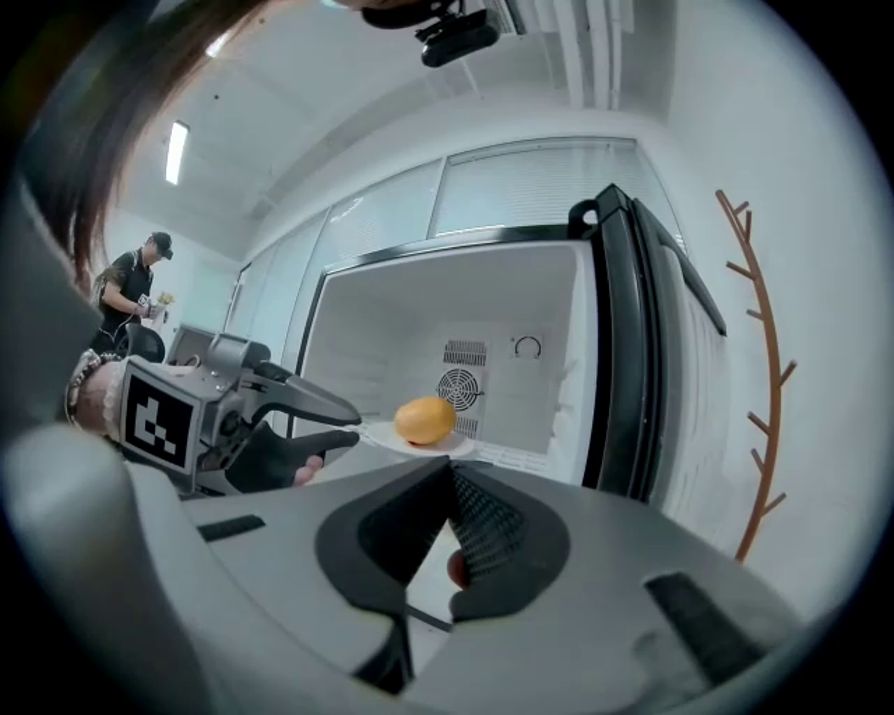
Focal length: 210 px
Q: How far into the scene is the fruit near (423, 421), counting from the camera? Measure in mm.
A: 246 mm
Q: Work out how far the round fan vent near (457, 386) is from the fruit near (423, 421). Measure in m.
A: 0.154 m
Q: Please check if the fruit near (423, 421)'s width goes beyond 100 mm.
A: no
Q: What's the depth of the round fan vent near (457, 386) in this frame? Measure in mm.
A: 391 mm
